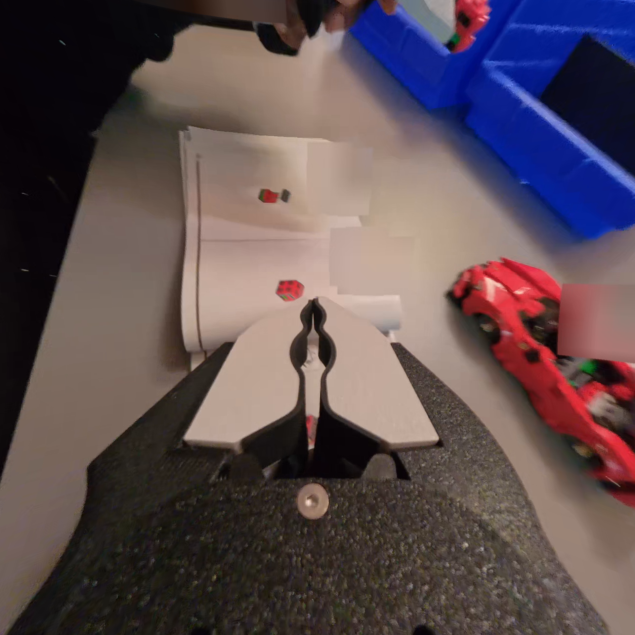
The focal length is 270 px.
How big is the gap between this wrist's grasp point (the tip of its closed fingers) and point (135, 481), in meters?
0.10

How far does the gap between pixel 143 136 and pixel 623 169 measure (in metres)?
0.49

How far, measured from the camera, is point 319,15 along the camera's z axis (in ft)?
0.50

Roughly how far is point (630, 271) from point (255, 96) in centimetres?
40.1

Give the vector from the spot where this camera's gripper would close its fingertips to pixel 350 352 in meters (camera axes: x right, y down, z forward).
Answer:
(0.013, 0.021, -0.053)

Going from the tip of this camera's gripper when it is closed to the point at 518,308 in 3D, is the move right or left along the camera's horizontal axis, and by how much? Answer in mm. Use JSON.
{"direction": "right", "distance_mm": 138}

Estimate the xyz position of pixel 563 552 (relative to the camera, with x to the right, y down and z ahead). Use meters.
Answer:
(0.135, 0.128, 0.146)

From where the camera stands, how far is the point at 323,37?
0.33 meters

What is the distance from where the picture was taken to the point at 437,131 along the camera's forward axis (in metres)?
0.30

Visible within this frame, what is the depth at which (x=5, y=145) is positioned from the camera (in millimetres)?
173

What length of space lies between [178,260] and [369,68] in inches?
13.42

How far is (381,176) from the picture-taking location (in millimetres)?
247

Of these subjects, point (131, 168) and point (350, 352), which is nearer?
point (350, 352)

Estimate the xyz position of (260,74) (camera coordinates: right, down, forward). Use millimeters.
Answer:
(-59, -249, 274)

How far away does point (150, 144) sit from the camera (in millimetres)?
208

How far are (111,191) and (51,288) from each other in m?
0.08

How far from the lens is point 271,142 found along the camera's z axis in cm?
23.3

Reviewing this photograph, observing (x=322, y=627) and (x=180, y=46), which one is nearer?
(x=322, y=627)

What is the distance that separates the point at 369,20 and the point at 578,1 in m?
0.20

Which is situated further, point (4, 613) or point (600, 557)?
point (600, 557)

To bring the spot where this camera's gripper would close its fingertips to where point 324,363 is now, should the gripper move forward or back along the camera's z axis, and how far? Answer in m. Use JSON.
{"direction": "back", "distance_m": 0.038}

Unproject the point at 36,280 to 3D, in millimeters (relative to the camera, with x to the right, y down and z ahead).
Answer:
(-160, -21, 152)

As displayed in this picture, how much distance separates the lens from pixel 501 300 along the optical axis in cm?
17.7

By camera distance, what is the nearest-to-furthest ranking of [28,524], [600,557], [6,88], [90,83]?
[28,524] → [600,557] → [6,88] → [90,83]

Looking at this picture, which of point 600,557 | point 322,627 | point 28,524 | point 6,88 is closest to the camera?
point 322,627

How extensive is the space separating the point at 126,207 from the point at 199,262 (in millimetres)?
78

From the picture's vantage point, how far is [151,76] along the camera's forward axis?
241mm
